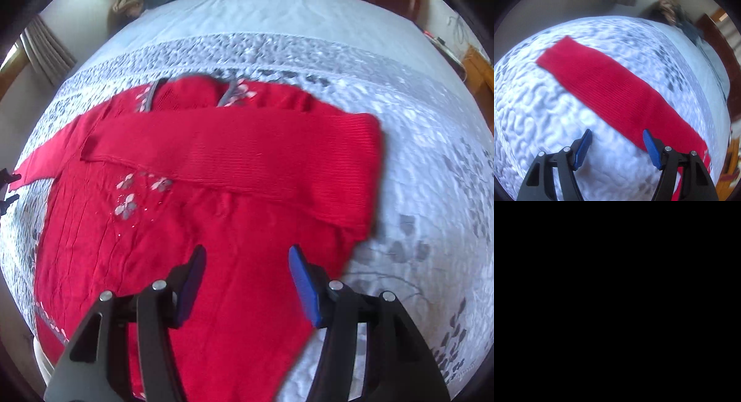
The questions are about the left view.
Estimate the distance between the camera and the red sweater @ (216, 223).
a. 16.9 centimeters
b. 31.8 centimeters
a
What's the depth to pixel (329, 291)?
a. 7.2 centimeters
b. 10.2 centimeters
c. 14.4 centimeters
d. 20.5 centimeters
a
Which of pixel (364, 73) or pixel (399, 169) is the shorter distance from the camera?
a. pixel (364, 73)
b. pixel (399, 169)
b
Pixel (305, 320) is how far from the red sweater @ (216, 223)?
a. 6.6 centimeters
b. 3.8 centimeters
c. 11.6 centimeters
c
